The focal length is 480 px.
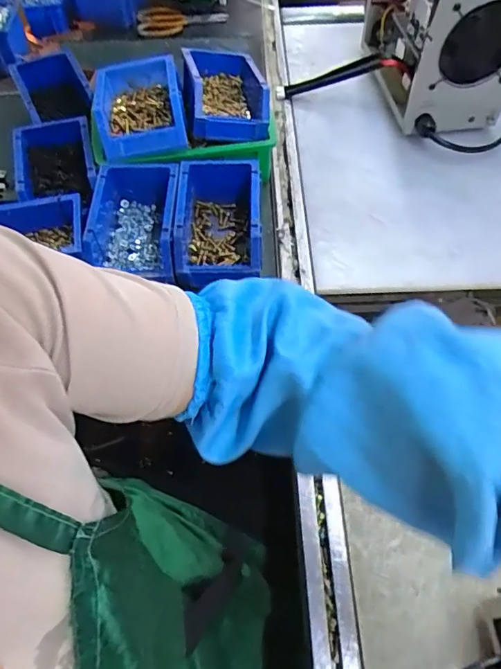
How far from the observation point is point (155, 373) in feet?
0.835

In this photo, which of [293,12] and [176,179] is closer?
[176,179]

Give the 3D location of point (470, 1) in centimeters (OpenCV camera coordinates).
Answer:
(27.7, -42.0, 60.3)

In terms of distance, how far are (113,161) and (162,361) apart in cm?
44.5

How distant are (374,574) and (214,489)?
0.828 ft

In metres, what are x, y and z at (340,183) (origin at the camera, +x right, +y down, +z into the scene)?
(0.137, -0.230, 0.732)

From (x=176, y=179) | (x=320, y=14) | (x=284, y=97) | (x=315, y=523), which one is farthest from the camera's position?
(x=320, y=14)

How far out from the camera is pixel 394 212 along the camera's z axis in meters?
0.670

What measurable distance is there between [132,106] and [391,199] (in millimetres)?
381

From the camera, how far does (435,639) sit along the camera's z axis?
39.8cm

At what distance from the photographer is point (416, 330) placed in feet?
0.708

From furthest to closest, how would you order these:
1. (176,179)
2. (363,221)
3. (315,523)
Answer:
(363,221) > (176,179) > (315,523)

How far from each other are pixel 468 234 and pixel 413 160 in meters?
0.169

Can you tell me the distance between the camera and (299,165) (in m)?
0.764

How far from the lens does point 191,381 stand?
0.884 feet

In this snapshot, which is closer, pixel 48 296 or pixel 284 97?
pixel 48 296

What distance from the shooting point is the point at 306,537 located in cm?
44.8

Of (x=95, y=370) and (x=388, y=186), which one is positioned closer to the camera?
(x=95, y=370)

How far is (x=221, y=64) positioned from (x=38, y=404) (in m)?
0.673

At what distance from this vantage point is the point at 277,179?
2.405 ft

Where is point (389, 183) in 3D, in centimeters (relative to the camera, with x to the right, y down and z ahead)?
(20.7, -22.3, 70.9)

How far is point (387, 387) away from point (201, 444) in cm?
12.6

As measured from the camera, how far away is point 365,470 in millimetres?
238
